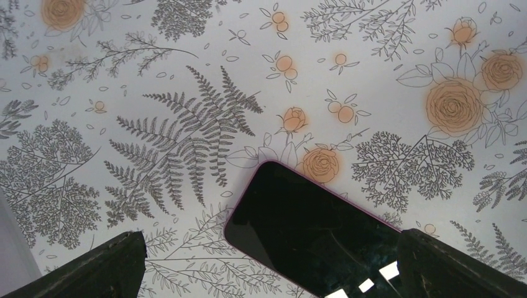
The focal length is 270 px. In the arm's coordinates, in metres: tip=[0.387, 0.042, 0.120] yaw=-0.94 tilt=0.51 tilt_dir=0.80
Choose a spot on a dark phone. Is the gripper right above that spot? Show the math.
Dark phone: at (295, 226)
Going straight down, the gripper lands at: (282, 204)
Gap right in the image ≈ 0.009 m
Gap up in the image ≈ -0.016 m
Image right, in the arm's axes = (cos(yaw), sin(yaw)) = (cos(-0.94), sin(-0.94)) = (0.590, -0.808)
Image up, in the arm's axes = (-sin(yaw), cos(yaw)) = (0.808, 0.590)
Move = gap right × image right + gap up × image up = 0.009 × (0.590, -0.808) + (-0.016) × (0.808, 0.590) = (-0.008, -0.017) m
Target = tip + move = (0.387, 0.042) + (-0.008, -0.017) = (0.379, 0.025) m
Distance to move = √((-0.008)² + (-0.017)²) = 0.019 m
Lined up (within 0.02 m)? 0.019 < 0.02, so yes
